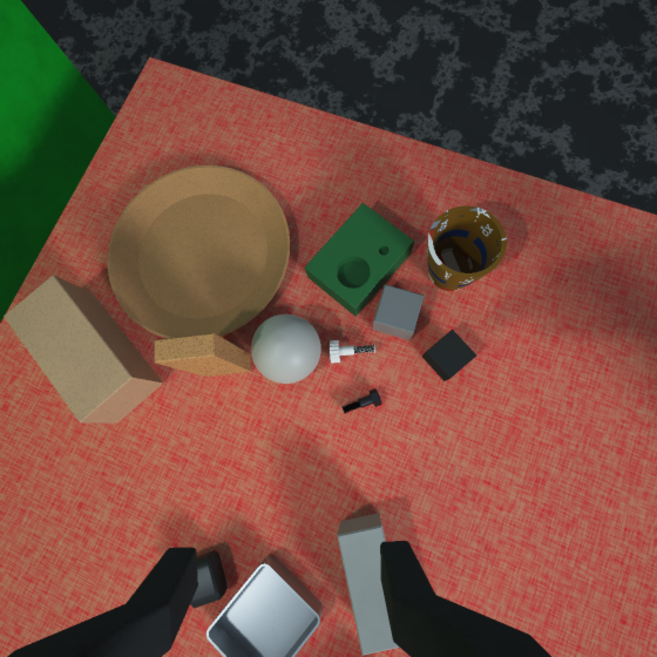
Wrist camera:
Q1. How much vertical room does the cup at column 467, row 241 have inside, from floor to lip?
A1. ~60 mm.

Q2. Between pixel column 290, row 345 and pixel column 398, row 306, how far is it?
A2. ~93 mm.

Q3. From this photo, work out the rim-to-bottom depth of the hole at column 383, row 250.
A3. ~5 mm.

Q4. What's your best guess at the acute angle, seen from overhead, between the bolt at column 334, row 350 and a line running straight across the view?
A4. ~4°.

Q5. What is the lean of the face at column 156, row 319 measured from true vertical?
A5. ~60°.

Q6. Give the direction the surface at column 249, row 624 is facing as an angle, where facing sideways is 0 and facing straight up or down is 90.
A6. ~90°.

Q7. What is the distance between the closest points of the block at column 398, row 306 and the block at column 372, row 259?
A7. ~6 mm.

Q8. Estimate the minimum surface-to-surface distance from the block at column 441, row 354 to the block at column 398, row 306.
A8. ~17 mm.

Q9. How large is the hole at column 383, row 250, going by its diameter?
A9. ~9 mm.

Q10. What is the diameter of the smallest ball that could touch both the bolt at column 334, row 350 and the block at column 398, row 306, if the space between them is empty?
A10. ~13 mm.

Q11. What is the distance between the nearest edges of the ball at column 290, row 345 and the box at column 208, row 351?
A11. ~9 mm.

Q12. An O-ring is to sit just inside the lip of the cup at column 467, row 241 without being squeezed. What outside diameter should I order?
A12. ~50 mm.

